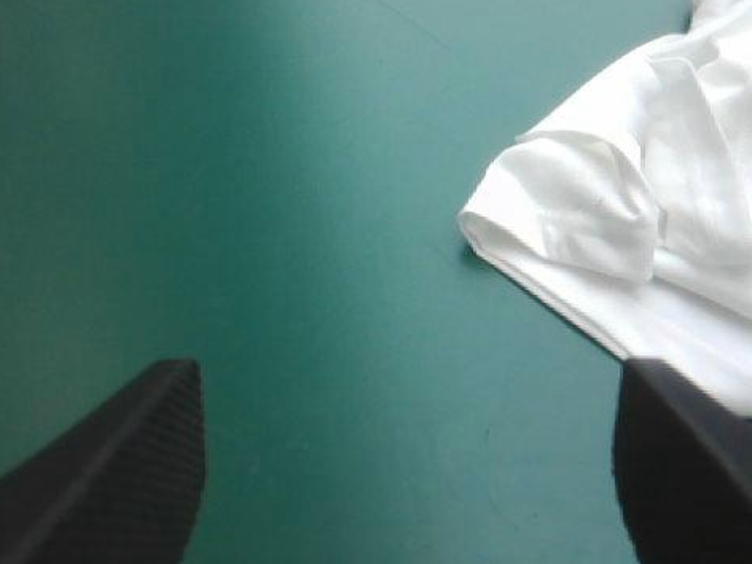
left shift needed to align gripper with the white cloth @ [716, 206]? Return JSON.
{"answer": false}
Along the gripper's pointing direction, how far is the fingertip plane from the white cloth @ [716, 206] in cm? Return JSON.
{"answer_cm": 22.4}
